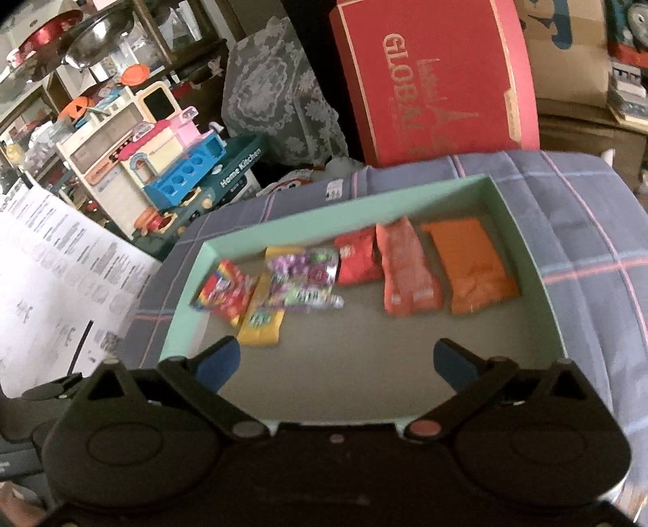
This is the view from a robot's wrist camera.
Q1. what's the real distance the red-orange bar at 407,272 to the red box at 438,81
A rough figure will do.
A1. Close to 36 centimeters.

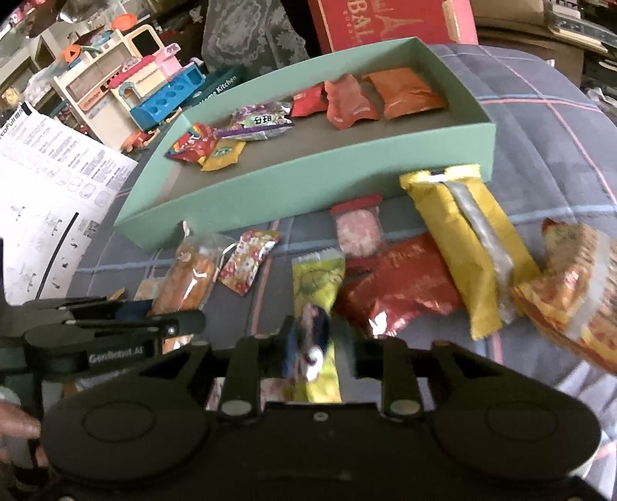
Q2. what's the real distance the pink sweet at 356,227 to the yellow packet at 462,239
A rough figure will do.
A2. Close to 8 centimeters.

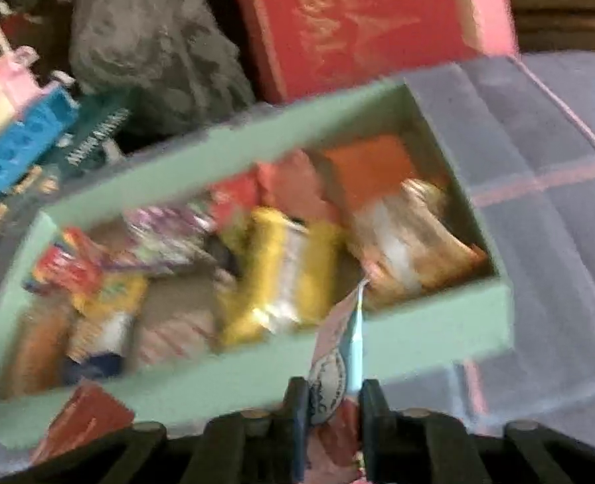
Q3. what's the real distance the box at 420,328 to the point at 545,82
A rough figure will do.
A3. Close to 34 centimeters.

